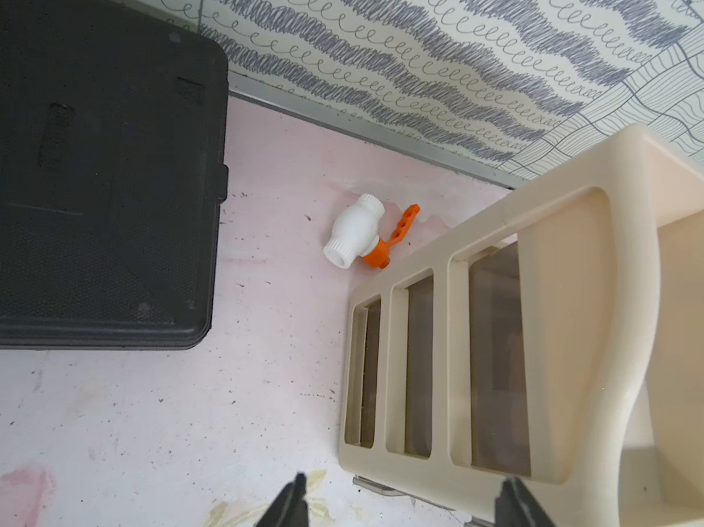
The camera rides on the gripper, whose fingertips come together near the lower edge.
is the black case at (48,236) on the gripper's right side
No.

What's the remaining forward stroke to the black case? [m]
0.150

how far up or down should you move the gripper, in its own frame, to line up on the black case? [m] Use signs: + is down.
-0.011

